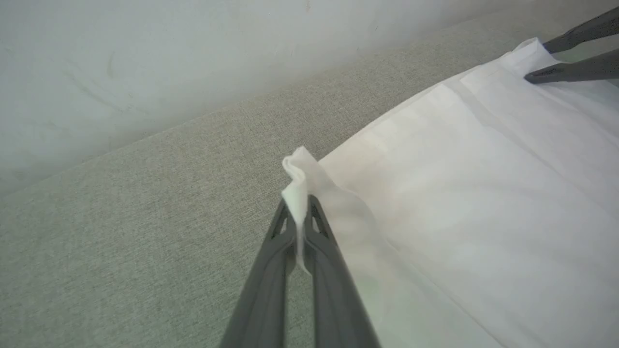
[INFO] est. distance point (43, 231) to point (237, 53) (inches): 9
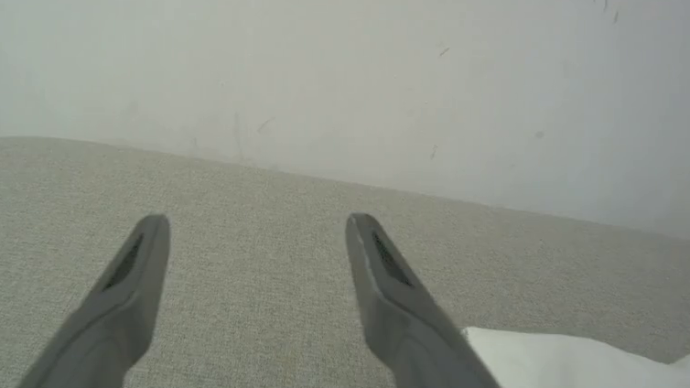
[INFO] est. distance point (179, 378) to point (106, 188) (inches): 8
